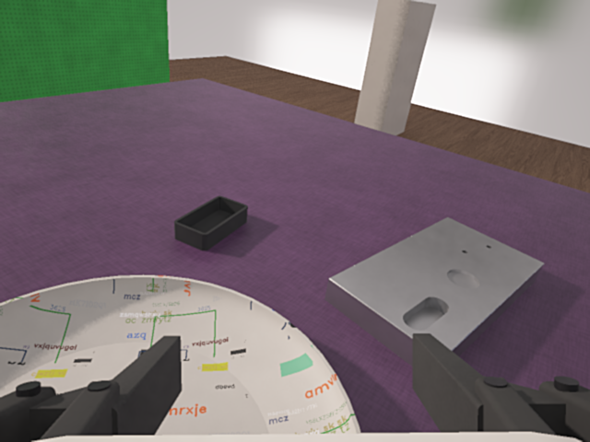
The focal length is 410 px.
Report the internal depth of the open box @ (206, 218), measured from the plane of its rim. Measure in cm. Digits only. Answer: 1.7
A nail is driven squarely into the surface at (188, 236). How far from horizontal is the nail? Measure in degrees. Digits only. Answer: 0
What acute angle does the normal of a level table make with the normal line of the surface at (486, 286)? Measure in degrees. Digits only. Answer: 0
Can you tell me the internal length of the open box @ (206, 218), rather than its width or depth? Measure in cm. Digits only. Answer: 7.3
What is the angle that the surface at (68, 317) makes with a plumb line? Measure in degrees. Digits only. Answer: 66
